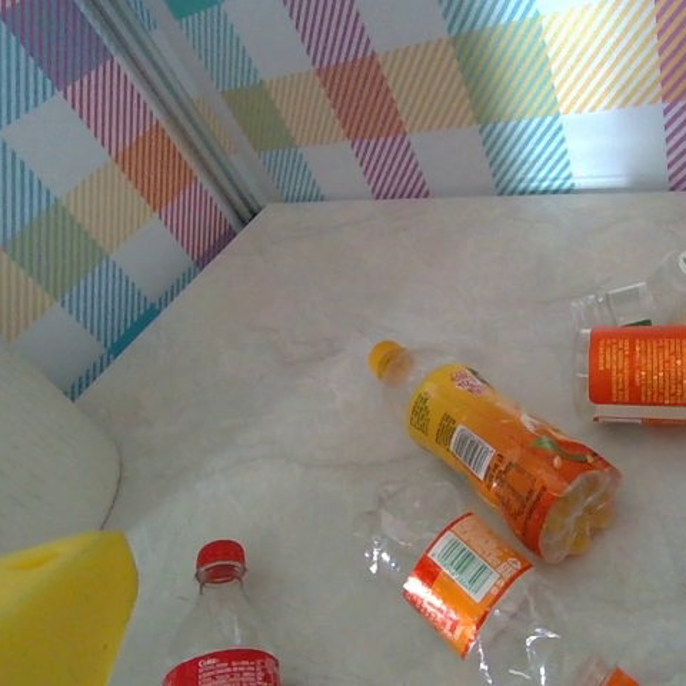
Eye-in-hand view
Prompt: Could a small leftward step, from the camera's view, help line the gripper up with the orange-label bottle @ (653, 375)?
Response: no

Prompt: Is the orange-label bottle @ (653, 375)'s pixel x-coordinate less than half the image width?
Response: no

